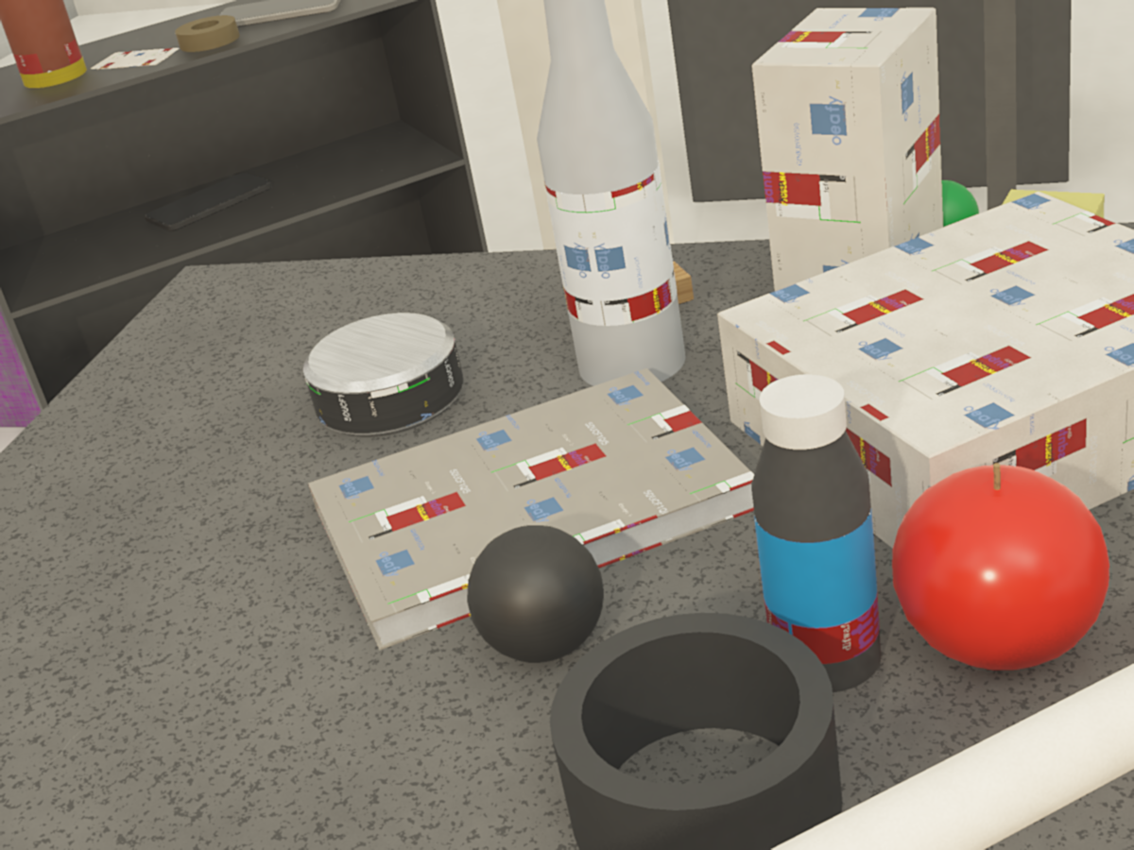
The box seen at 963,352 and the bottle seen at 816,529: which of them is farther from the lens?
box

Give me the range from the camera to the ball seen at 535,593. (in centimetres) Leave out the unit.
57.9

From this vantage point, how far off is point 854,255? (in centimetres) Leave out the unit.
77.2

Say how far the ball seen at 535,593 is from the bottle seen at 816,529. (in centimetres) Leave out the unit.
11.8

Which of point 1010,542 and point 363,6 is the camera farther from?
point 363,6

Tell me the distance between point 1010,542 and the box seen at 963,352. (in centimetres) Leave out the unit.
14.4

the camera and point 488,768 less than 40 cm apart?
No

